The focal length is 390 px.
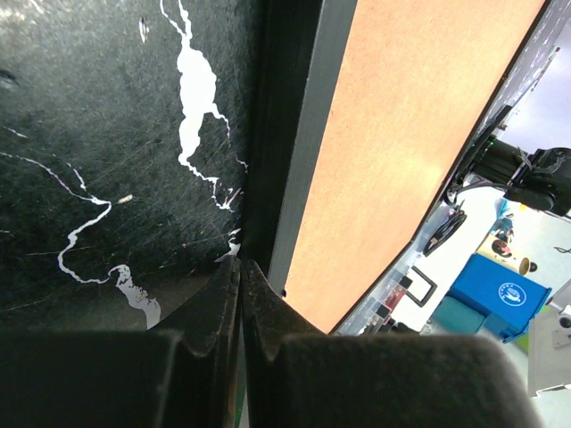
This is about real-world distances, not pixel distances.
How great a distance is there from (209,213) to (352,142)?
0.256 feet

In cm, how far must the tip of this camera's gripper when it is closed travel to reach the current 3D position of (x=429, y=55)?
13.4

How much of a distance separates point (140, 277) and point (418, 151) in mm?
228

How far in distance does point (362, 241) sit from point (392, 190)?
0.04 m

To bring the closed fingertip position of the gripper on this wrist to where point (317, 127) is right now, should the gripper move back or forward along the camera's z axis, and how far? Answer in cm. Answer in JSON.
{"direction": "back", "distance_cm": 2.7}

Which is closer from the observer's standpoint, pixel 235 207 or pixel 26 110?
pixel 26 110

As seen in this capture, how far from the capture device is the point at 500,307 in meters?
2.35

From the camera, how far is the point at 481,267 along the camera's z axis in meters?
2.50

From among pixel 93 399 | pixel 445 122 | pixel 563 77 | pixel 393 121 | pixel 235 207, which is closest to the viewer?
pixel 93 399

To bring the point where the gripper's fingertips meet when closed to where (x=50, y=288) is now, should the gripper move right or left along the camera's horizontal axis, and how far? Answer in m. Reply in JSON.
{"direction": "left", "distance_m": 0.035}

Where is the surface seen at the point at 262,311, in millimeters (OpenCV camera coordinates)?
(-5, 23, 90)

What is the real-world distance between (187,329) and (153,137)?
0.137ft

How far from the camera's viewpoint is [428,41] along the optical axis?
0.18 metres

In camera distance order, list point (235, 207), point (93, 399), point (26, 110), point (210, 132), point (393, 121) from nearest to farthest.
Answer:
1. point (93, 399)
2. point (26, 110)
3. point (210, 132)
4. point (235, 207)
5. point (393, 121)

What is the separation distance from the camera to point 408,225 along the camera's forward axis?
437mm

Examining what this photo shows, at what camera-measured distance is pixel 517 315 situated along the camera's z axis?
7.633 feet

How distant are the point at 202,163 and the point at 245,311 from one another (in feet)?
0.13

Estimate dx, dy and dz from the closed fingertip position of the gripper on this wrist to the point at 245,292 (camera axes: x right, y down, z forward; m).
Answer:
(0.007, 0.002, -0.044)

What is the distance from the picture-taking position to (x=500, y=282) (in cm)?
244.4

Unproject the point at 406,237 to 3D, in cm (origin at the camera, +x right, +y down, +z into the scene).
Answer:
(14.1, 2.8, 47.0)

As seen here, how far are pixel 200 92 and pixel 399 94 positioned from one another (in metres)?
0.12

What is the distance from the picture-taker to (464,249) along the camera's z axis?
252.0cm

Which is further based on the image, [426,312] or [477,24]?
[426,312]

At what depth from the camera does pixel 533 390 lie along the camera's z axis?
871mm

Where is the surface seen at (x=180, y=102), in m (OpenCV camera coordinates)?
(-0.023, -0.024, 0.083)

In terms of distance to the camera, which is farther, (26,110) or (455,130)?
(455,130)

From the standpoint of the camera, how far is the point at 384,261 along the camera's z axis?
439mm
